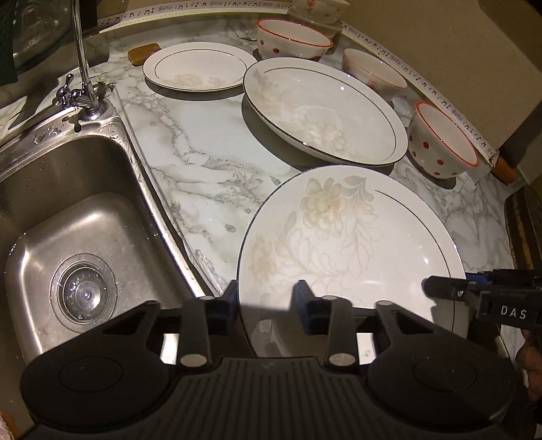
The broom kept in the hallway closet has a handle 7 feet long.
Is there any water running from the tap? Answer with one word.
No

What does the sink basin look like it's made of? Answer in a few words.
Stainless steel

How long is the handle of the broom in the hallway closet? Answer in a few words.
7 feet

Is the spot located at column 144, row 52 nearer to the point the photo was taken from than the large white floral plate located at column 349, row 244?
no

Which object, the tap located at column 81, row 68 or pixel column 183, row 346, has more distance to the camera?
the tap located at column 81, row 68

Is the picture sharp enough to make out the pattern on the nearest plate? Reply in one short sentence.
Yes, its pale floral pattern is clear enough to see.

